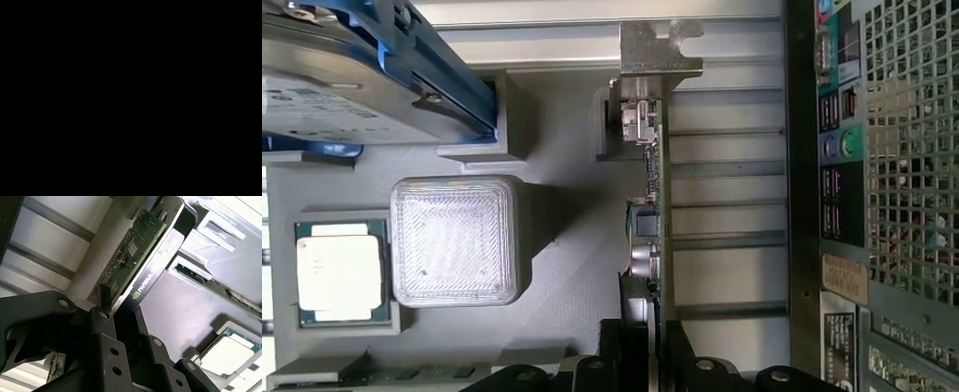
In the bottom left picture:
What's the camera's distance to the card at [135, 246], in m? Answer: 0.140 m.
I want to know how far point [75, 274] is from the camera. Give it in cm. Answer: 22.5 cm.
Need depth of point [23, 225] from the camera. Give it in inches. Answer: 8.0 in.
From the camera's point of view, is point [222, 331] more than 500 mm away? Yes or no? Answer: No.
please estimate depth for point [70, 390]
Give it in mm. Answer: 70 mm.
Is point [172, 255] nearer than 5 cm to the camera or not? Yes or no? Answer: No.
